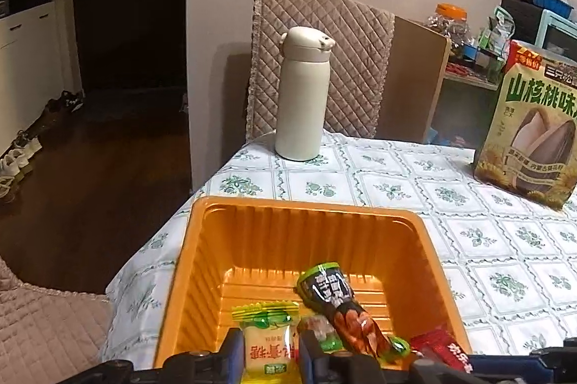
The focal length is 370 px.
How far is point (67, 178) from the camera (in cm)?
176.0
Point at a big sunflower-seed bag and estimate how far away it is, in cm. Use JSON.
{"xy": [551, 113], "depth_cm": 41.1}
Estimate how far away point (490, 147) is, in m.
0.49
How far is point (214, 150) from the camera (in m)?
1.46
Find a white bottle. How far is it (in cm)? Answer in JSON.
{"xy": [306, 46], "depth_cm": 41.6}
